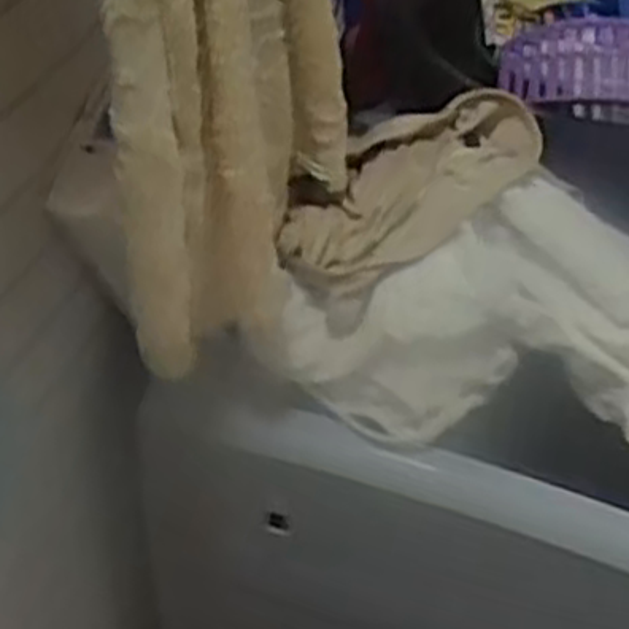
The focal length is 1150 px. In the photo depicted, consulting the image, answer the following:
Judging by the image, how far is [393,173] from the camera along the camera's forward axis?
0.78m

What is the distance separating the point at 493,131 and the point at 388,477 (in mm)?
240

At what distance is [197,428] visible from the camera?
727 mm

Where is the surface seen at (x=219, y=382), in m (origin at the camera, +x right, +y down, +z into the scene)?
(-0.059, 0.042, 0.720)

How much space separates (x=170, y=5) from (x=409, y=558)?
39.4cm

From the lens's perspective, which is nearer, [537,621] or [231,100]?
[231,100]

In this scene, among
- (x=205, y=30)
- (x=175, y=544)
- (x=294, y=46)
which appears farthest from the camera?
(x=175, y=544)

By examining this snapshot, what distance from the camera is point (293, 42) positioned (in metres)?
0.67

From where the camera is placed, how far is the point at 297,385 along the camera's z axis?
723mm

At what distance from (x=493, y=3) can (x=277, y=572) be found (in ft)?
1.54

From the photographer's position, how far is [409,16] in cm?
83.3

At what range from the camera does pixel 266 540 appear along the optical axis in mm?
788

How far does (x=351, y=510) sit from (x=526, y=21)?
425mm

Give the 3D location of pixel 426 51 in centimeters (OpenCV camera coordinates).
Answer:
(8.4, -19.8, 86.1)

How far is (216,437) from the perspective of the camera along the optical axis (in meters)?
0.73

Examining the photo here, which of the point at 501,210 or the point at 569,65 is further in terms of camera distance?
the point at 569,65

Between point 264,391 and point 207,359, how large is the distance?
0.04 meters

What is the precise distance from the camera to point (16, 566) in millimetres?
1137

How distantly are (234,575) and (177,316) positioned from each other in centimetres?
28.6

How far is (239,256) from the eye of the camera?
0.61 metres

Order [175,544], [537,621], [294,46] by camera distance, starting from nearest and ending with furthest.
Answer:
[294,46] → [537,621] → [175,544]

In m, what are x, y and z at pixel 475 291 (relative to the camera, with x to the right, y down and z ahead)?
(0.098, -0.014, 0.695)

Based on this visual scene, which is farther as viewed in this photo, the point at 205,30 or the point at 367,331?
the point at 367,331
